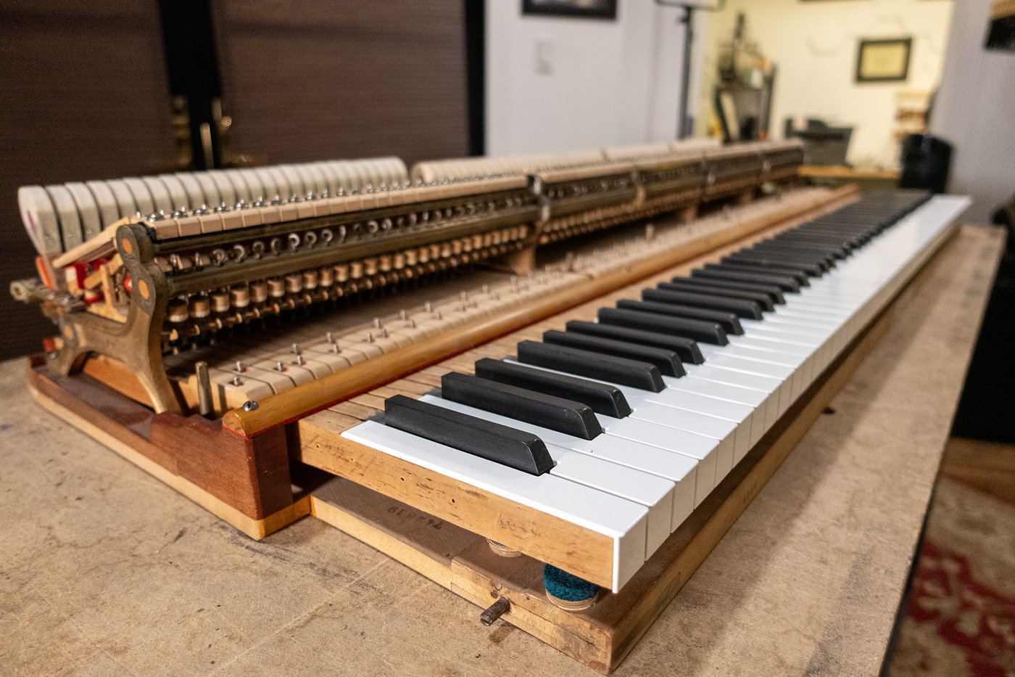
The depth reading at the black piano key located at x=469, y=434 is 13.8 inches.
